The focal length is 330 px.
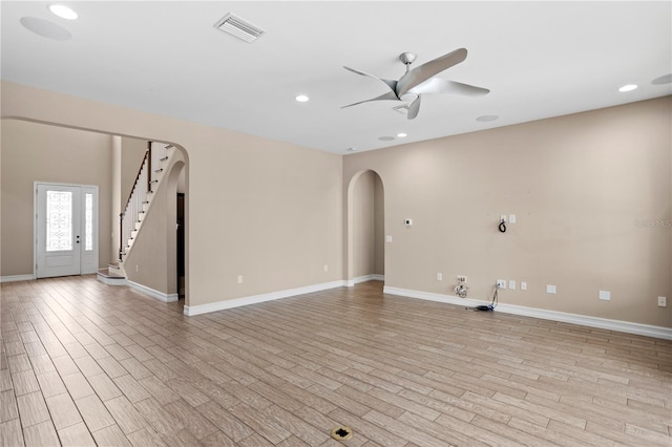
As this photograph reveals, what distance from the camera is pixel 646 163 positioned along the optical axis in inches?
161

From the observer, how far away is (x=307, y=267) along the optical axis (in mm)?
6660

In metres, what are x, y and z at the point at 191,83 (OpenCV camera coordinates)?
(-1.54, -1.49, 3.54)

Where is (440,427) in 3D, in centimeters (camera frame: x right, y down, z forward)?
(71, 139, 226)

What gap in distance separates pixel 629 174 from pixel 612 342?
2.09m

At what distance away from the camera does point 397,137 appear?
5887mm

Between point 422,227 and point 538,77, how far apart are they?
125 inches

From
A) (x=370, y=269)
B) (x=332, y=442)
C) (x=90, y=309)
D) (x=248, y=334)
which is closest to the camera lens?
(x=332, y=442)

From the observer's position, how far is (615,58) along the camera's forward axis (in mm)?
3025

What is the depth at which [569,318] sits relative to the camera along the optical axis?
4602 mm

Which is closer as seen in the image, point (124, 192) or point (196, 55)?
point (196, 55)

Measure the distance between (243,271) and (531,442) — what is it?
4552 mm

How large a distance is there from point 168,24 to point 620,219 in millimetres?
5417

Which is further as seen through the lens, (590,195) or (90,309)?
(90,309)

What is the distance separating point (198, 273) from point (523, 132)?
5.36 meters

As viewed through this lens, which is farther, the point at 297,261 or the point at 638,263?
the point at 297,261

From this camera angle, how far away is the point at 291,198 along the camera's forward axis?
21.0ft

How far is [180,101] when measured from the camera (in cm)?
407

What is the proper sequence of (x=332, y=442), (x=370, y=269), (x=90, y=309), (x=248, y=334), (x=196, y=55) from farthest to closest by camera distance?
(x=370, y=269)
(x=90, y=309)
(x=248, y=334)
(x=196, y=55)
(x=332, y=442)

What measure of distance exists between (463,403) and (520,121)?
414cm

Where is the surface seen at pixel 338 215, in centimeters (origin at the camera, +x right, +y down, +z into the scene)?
(6, -17, 734)

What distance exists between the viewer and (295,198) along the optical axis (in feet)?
21.2

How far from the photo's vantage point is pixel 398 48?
9.25 feet
